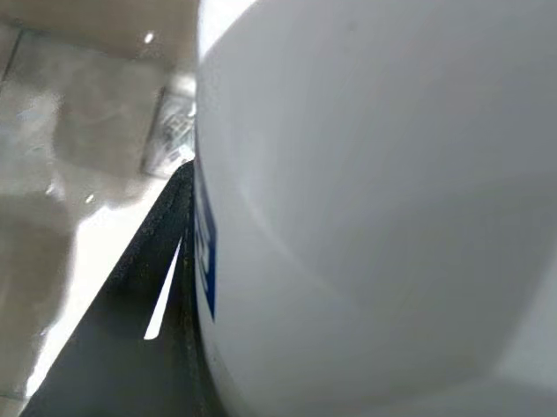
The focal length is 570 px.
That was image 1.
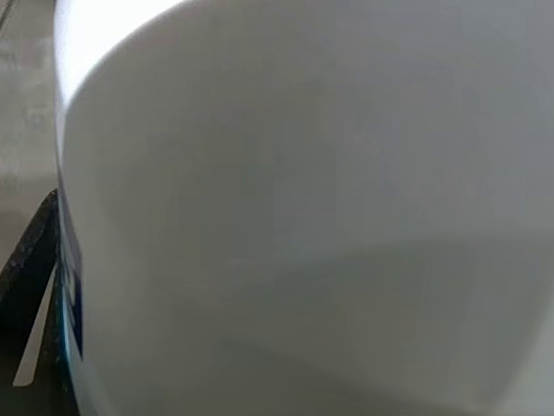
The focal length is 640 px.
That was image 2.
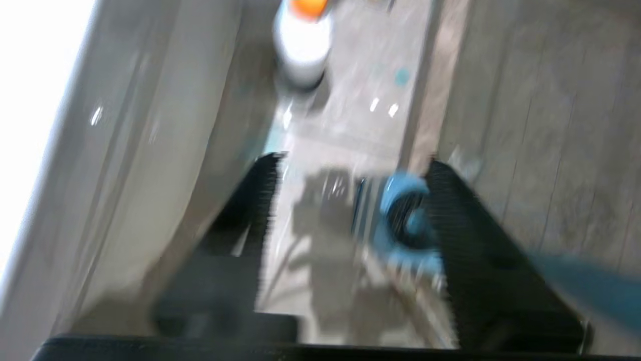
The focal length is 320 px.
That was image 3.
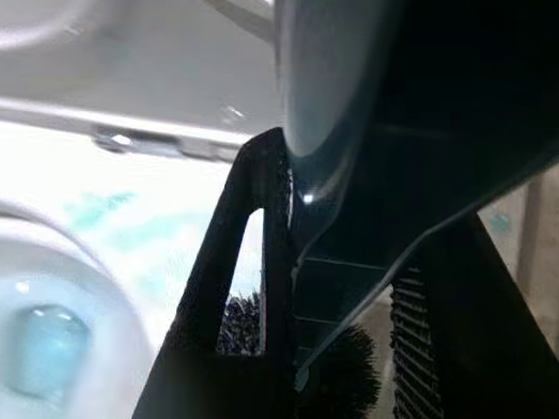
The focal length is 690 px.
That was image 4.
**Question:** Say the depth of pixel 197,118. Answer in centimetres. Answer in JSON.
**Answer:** {"estimate_cm": 39.8}

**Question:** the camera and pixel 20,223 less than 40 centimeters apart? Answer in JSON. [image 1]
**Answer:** {"estimate": false}

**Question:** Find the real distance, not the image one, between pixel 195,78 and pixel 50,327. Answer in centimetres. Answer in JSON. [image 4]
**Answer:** {"estimate_cm": 29.0}

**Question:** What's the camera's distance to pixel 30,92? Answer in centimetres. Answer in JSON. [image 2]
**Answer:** {"estimate_cm": 35.3}

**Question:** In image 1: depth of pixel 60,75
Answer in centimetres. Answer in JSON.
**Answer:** {"estimate_cm": 61.0}

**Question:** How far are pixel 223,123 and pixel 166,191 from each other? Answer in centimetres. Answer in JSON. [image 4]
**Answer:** {"estimate_cm": 7.3}

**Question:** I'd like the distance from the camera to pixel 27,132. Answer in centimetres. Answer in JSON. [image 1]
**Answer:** {"estimate_cm": 58.6}

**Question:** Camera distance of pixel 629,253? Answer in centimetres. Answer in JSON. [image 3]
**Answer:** {"estimate_cm": 56.6}

